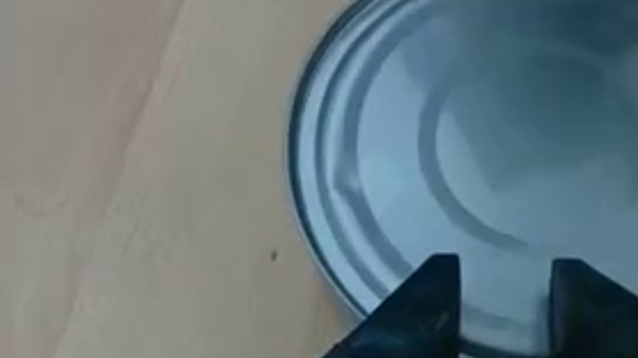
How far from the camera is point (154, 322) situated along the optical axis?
12.7 cm

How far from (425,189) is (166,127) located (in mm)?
59

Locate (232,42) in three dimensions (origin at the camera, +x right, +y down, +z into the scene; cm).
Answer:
(-1.7, -2.8, 15.7)

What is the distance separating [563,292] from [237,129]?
0.249 feet

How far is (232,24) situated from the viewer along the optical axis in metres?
0.159

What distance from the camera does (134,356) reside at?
0.409 feet

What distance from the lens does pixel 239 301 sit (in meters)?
0.126

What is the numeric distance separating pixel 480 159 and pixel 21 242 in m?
0.082

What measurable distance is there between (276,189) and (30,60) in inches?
2.33

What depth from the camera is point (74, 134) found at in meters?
0.148

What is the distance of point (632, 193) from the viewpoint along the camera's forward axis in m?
0.105

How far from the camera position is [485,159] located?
0.110 metres

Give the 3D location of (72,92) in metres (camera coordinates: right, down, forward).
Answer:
(-0.047, -0.017, 0.153)

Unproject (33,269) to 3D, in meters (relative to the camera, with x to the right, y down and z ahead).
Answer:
(-0.048, 0.015, 0.135)

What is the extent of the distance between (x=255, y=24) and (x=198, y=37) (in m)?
0.012

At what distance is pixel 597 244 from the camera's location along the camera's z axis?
0.339ft

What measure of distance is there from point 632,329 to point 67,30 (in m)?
0.129

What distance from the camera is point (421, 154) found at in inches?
4.41
